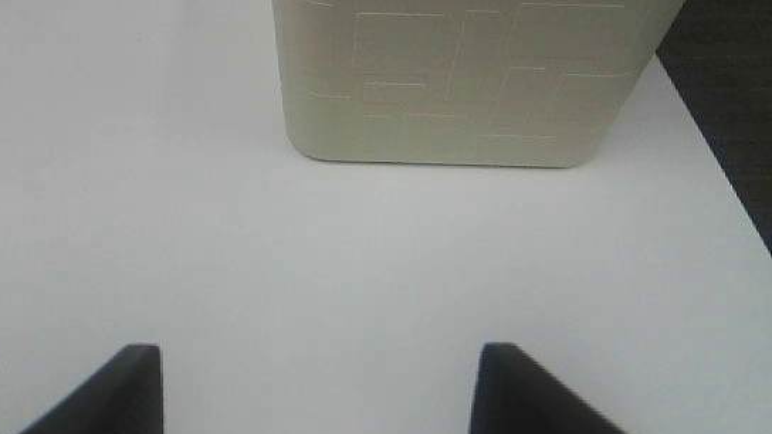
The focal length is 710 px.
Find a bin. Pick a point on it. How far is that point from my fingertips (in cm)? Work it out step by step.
Where the fingertips would meet: pixel (319, 396), depth: about 12.0 cm
Bin: pixel (457, 30), depth: about 39.1 cm
Forward = object depth - fingertip depth = 39.1 - 12.0 = 27.1 cm
Right of the fingertips: about 7.7 cm
Down from the fingertips: about -13.1 cm
Total distance = sqrt(forward^2 + right^2 + down^2) = sqrt(27.1^2 + 7.7^2 + (-13.1)^2) = 31.1 cm
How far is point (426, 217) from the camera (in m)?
0.464
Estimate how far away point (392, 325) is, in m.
0.412
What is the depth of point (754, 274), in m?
0.443
